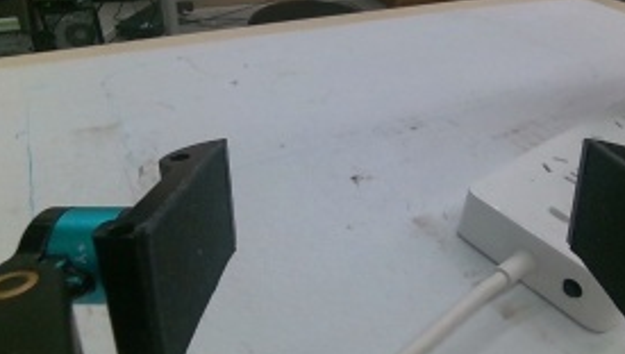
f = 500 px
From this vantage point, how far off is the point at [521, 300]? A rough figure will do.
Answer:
22 cm.
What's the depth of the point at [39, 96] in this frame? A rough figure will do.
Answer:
38 cm.
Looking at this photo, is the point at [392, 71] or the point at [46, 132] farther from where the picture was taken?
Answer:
The point at [392, 71].
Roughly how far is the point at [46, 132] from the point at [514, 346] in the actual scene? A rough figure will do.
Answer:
31 cm.
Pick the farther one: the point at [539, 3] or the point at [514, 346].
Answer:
The point at [539, 3].
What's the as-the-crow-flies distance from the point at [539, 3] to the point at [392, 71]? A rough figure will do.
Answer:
32 cm.
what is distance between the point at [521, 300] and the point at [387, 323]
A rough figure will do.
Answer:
7 cm.
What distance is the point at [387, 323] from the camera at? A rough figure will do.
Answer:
22 cm.
